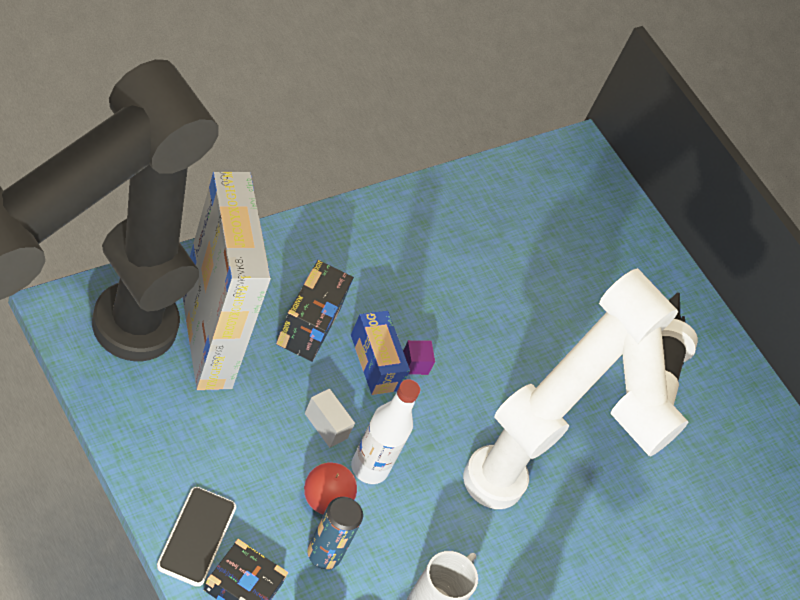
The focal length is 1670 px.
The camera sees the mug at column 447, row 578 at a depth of 2.4 meters.
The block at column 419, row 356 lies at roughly 2.6 meters from the camera.
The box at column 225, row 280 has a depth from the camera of 2.4 meters.
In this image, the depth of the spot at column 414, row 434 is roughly 2.6 meters.
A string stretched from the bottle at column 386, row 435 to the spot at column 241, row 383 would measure 0.3 meters.
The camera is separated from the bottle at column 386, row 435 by 2.4 meters.
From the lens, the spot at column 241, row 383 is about 2.6 meters away.
